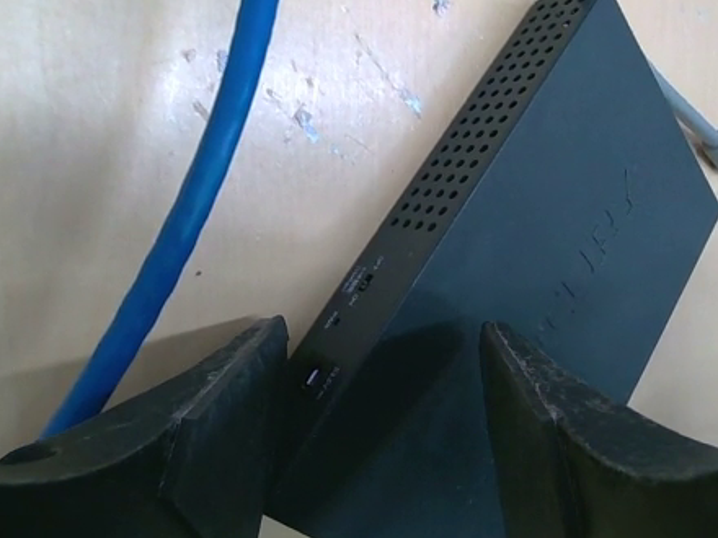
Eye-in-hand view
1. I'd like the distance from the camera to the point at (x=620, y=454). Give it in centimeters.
7.0 cm
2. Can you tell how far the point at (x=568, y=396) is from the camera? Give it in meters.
0.094 m
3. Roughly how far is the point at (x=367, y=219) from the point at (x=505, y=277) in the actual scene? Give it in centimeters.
3.8 cm
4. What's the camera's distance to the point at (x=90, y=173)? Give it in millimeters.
128 mm
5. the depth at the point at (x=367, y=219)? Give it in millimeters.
165 mm
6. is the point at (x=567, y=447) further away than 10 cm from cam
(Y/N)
N
